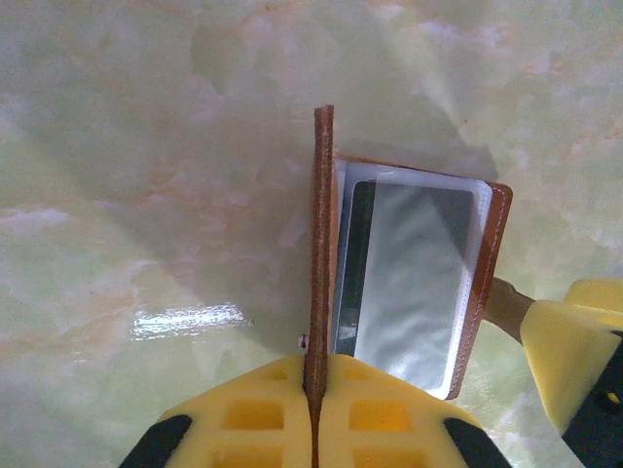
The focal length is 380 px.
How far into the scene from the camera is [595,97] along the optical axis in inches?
6.81

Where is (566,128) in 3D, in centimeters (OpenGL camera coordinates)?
(11.6, 4.8, -17.2)

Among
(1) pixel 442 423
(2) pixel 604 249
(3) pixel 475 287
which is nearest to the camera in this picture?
(1) pixel 442 423

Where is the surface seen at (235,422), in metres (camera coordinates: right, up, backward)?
(-0.014, -0.035, -0.070)

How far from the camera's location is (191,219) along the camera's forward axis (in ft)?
0.43

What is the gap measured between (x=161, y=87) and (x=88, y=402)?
0.372 ft

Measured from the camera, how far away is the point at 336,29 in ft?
0.43

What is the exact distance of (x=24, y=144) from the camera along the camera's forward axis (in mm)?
112

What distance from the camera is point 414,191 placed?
0.452 feet

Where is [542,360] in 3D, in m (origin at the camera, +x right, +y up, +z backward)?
(0.075, -0.041, -0.123)

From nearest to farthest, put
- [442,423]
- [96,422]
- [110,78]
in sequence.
[442,423]
[110,78]
[96,422]

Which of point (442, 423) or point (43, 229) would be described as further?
point (43, 229)

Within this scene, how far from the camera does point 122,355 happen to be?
0.14 meters

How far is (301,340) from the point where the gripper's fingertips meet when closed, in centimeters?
6.0

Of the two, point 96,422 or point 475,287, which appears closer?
point 96,422

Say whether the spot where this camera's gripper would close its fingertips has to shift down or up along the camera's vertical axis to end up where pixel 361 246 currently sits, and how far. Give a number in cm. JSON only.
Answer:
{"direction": "up", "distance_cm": 2.5}

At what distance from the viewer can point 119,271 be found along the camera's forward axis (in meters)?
0.13

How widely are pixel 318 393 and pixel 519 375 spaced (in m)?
0.18

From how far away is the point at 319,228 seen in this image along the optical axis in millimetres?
80

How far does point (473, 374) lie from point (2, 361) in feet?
0.65

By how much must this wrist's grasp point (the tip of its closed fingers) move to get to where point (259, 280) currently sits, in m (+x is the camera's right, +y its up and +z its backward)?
(-0.021, 0.012, -0.050)

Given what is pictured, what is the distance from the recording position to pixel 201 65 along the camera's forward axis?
0.12m

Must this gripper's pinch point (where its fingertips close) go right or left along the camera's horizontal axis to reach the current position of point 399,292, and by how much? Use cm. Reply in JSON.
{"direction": "right", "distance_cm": 3.2}

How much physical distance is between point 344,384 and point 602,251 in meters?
0.19

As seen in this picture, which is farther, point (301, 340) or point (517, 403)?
point (517, 403)

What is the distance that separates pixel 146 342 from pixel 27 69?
0.308ft

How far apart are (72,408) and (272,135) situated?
0.12 meters
